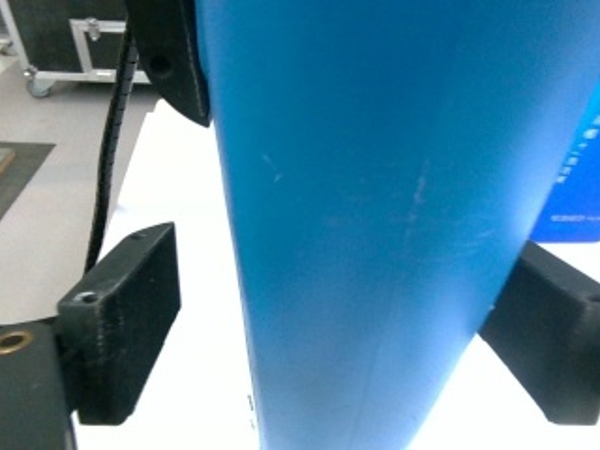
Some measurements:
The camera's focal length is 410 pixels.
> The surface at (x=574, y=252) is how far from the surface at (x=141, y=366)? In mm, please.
About 341mm.
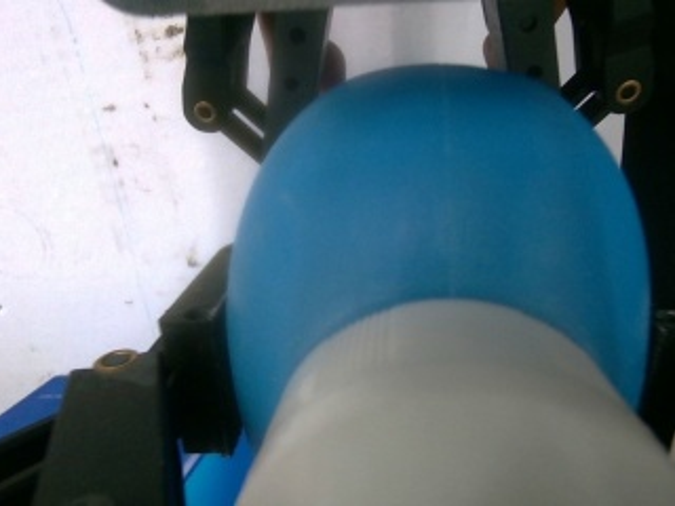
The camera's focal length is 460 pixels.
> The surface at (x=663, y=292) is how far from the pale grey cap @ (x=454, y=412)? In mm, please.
About 397mm.
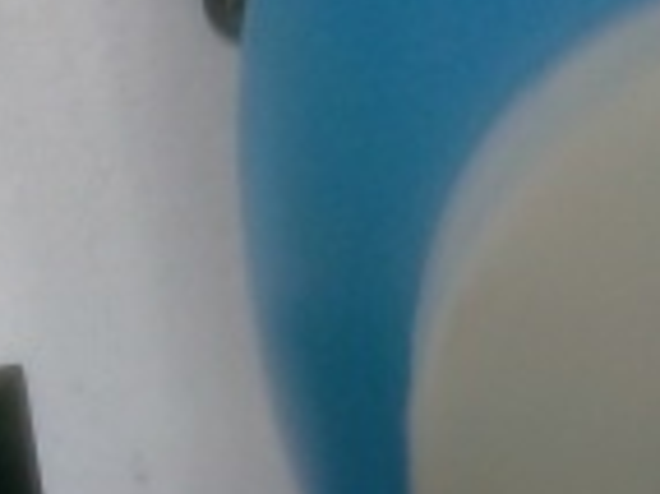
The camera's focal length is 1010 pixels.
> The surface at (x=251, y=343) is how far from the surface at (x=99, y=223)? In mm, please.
About 51mm.
